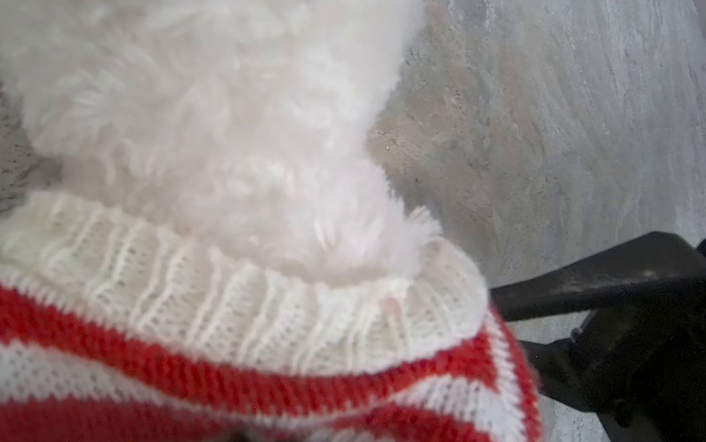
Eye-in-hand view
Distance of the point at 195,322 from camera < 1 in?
no
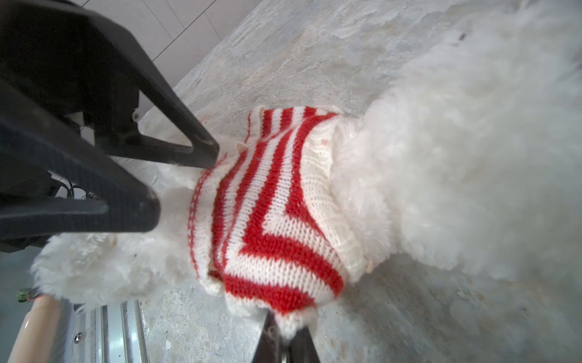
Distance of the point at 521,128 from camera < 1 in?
no
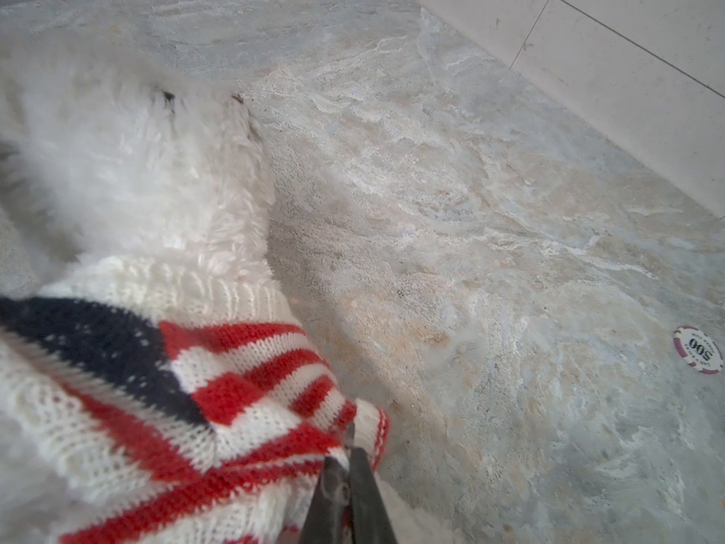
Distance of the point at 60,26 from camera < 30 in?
yes
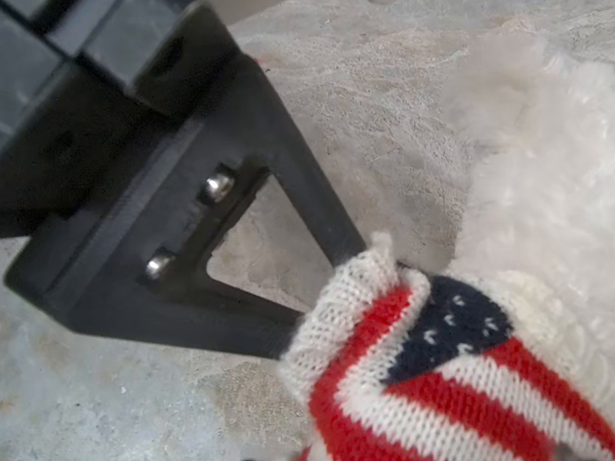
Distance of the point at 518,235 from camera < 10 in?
yes
